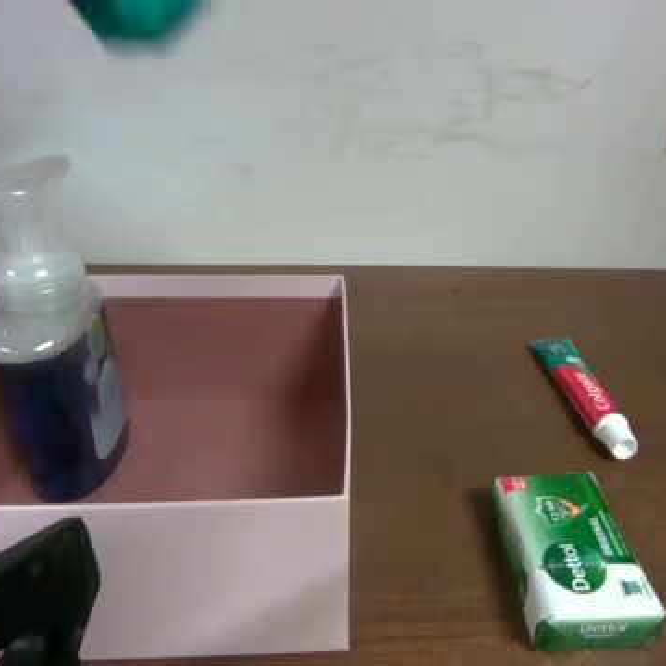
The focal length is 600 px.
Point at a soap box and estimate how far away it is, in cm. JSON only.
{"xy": [587, 594], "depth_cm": 25.5}
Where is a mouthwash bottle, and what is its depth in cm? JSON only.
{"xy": [49, 343], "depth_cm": 28.5}
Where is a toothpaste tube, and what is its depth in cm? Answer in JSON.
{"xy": [555, 350], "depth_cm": 46.4}
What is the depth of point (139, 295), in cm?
37.1
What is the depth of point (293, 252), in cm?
62.3
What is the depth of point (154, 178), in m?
0.575
